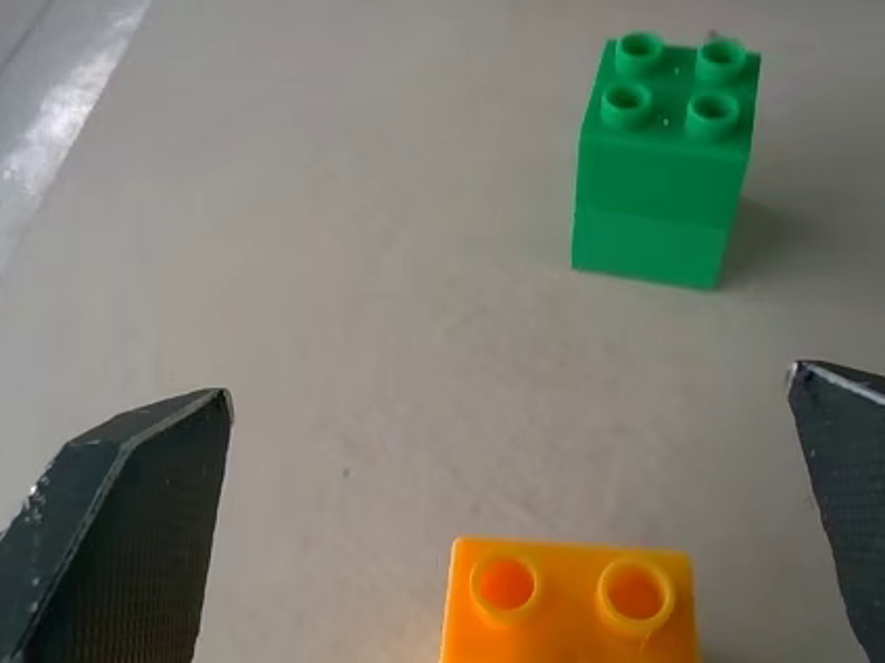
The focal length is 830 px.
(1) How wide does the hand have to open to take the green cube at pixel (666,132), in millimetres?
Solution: 29 mm
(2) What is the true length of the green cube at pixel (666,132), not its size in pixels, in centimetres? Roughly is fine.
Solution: 4 cm
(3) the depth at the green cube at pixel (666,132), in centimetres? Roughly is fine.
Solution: 15 cm
